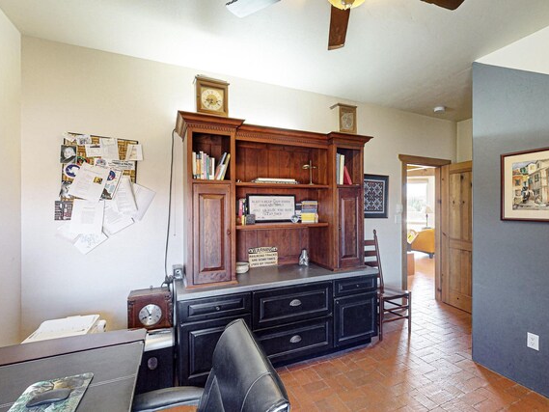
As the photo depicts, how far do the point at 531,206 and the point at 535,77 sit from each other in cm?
96

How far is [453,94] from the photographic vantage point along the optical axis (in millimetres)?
3094

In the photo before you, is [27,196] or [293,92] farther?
[293,92]

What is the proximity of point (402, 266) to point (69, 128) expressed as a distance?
390cm

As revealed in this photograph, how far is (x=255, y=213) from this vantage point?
2.81 meters

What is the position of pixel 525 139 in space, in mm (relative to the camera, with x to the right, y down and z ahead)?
(1921, -510, 2060)

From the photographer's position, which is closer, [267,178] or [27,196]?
[27,196]

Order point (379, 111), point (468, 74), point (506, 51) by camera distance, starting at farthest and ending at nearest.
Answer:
point (379, 111) > point (468, 74) > point (506, 51)

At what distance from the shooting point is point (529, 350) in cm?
205

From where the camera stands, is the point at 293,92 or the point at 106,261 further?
the point at 293,92

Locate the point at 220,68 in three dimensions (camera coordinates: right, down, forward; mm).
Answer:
(-502, -1299, 2672)

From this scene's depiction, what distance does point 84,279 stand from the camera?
7.70ft

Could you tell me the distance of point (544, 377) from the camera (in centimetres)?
197

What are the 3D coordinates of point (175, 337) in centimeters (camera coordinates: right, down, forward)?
(-76, 101, 221)

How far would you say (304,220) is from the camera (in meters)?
2.87

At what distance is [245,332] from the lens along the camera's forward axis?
982 mm

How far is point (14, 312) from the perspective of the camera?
211cm

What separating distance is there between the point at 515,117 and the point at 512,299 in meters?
1.44

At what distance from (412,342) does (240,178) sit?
2457 millimetres

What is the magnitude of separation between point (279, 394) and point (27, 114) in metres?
2.68

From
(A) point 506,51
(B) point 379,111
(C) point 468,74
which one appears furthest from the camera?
(B) point 379,111

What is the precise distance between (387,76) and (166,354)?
3.11 m

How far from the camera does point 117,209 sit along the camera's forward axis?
2430mm
